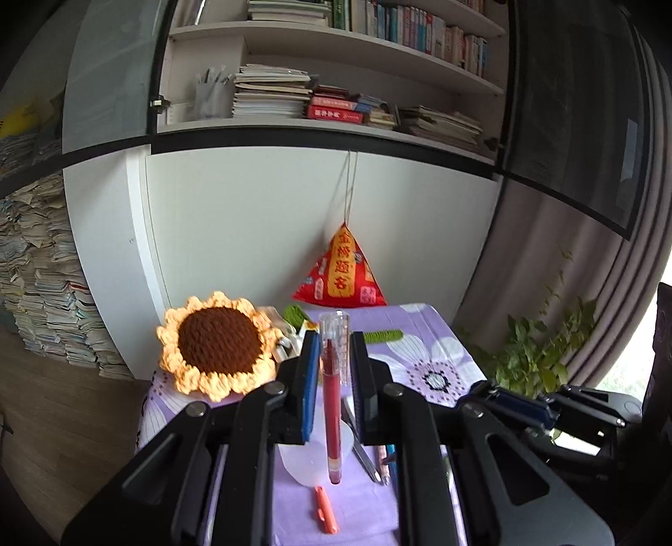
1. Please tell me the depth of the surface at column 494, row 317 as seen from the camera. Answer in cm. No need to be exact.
84 centimeters
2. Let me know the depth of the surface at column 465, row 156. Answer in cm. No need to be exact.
67 centimeters
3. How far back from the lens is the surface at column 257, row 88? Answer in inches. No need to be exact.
19 inches
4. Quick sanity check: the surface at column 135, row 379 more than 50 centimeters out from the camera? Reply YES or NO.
YES
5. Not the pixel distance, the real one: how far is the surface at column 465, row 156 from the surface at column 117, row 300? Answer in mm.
1117 millimeters
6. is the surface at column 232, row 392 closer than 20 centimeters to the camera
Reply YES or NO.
NO
